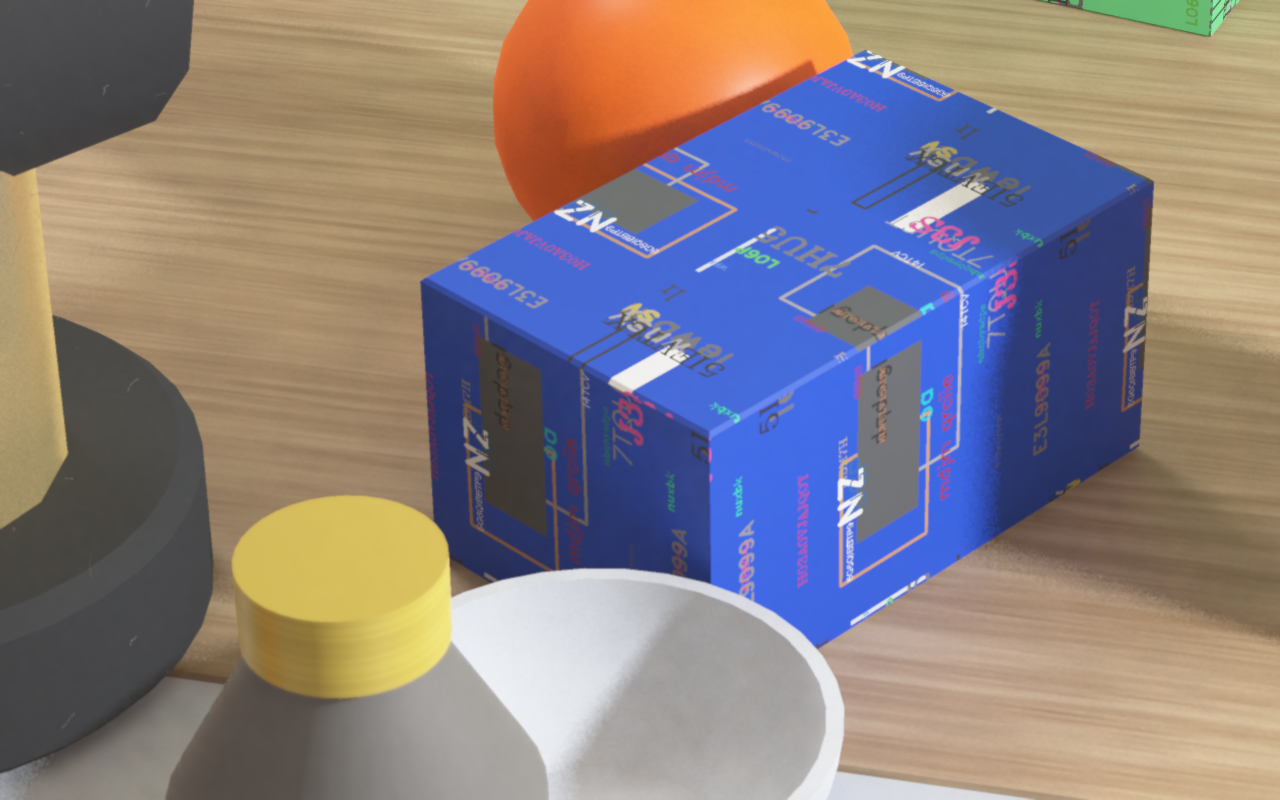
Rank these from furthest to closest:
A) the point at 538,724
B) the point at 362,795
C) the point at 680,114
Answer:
the point at 680,114
the point at 538,724
the point at 362,795

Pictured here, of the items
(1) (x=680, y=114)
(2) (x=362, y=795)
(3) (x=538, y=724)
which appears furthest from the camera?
(1) (x=680, y=114)

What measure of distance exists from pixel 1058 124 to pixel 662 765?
0.251m

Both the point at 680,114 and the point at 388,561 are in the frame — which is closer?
the point at 388,561

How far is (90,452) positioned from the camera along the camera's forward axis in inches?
31.05

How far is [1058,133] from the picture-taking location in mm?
949

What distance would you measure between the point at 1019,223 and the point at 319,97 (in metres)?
0.227

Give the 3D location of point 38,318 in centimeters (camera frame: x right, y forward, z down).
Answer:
(-10.8, 76.4, -1.5)

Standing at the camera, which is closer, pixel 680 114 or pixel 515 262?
pixel 515 262

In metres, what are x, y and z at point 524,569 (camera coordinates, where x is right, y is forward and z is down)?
(-0.022, 0.800, 0.032)

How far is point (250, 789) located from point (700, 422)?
0.172m

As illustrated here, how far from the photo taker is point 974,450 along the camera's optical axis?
0.802m

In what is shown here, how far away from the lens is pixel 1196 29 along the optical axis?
98.4 cm

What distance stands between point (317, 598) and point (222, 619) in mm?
225

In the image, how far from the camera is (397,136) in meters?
0.954

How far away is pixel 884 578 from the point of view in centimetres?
79.7

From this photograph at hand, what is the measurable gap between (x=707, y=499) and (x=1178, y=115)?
0.247m

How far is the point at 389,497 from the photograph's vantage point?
836 millimetres

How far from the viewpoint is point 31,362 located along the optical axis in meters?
0.763

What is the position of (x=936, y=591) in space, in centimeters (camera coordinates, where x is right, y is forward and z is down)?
(5.6, 80.7, 3.6)

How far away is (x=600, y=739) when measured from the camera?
2.492 ft

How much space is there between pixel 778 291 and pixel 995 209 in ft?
0.164

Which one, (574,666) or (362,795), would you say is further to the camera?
(574,666)
